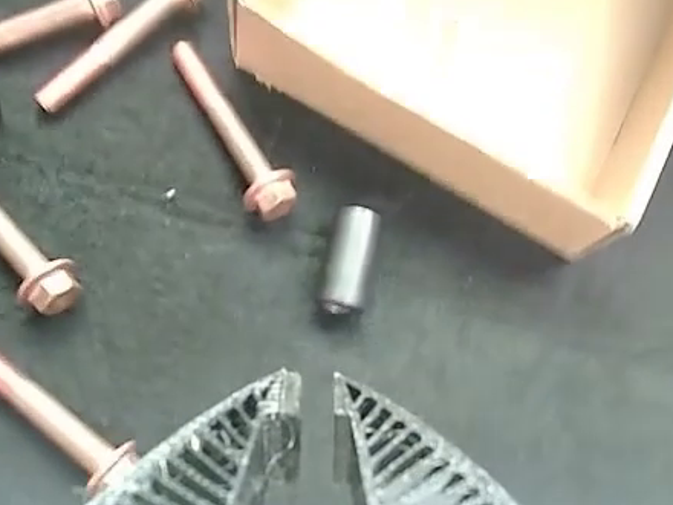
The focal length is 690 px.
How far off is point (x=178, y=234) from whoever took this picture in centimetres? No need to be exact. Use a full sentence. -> The camera is separated from point (x=178, y=234) by 24 centimeters.
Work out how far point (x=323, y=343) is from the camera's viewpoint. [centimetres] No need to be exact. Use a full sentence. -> Point (x=323, y=343) has a depth from the camera of 24 centimeters.
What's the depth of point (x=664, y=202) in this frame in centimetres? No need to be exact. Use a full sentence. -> The image puts point (x=664, y=202) at a depth of 27 centimeters.
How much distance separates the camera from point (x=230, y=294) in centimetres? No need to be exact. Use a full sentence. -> Relative to the camera, point (x=230, y=294) sits at a depth of 24 centimeters.
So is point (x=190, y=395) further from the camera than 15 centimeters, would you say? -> yes
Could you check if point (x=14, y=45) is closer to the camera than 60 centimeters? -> yes
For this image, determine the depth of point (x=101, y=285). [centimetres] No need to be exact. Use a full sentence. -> In camera coordinates, point (x=101, y=285) has a depth of 24 centimeters.
